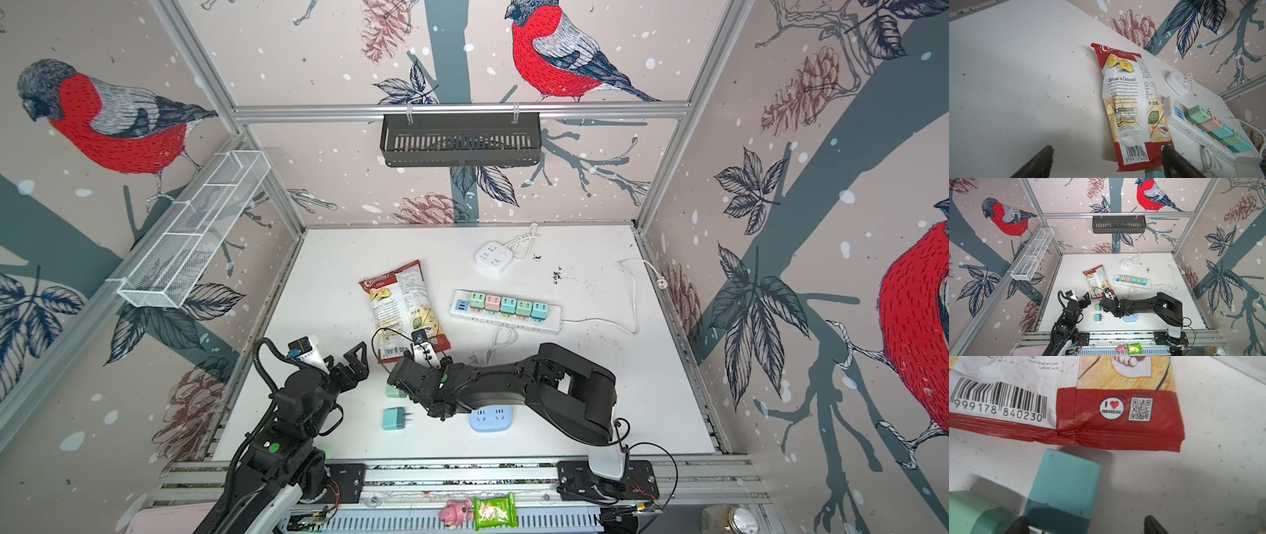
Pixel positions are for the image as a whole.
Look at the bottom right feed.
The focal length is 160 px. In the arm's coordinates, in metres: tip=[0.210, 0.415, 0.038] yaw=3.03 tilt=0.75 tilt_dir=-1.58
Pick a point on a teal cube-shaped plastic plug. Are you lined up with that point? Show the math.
Teal cube-shaped plastic plug: at (1063, 489)
Spot straight below the gripper: (1084, 523)
Gap right in the image ≈ -0.013 m
Gap up in the image ≈ 0.019 m
Image right, in the arm's axes = (cos(yaw), sin(yaw)) = (cos(3.03), sin(3.03)) = (-0.994, 0.111)
Image up, in the arm's axes = (-sin(yaw), cos(yaw)) = (-0.111, -0.994)
Move = gap right × image right + gap up × image up = -0.013 × (-0.994, 0.111) + 0.019 × (-0.111, -0.994) = (0.011, -0.020) m
Goal = tip + move = (0.210, 0.415) + (0.011, -0.020) = (0.221, 0.395) m
Distance to move = √(0.011² + (-0.020)²) = 0.023 m
Lined up (within 0.02 m)? 0.023 ≥ 0.02, so no
